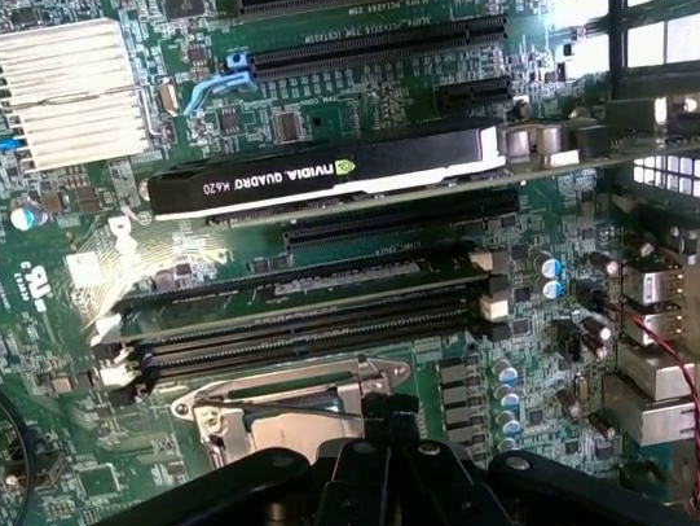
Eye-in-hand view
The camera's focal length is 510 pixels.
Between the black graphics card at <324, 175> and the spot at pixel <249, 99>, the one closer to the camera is the black graphics card at <324, 175>.
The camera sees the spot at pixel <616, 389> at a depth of 222 millimeters.
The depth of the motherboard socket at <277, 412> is 215 millimeters.
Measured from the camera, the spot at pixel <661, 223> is 203 millimeters away.
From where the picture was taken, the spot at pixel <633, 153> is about 127 millimeters away.
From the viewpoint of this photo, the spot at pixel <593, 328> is 212 millimeters away.
